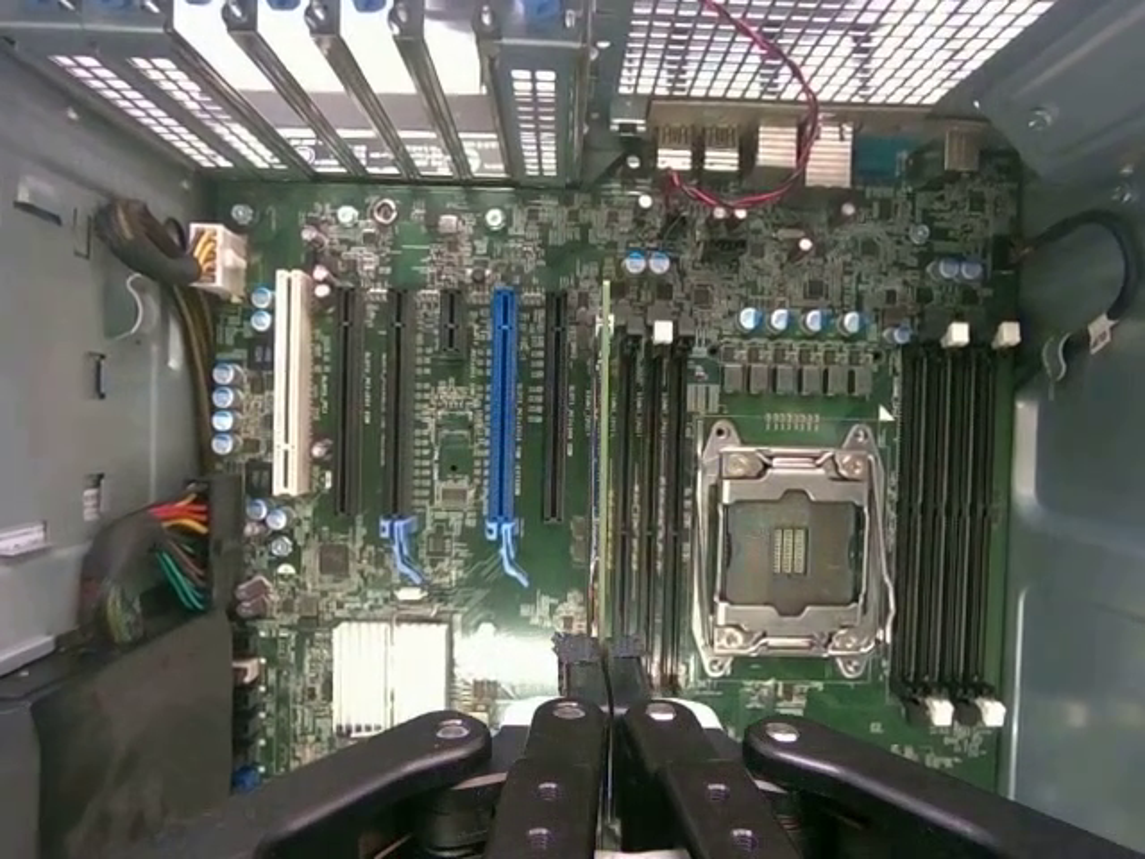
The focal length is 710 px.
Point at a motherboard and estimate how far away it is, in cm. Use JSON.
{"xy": [689, 430], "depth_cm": 28.1}
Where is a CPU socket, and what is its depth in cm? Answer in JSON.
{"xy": [789, 559], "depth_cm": 28.1}
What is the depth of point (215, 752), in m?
0.25
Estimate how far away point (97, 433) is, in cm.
22.2
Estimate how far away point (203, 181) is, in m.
0.27
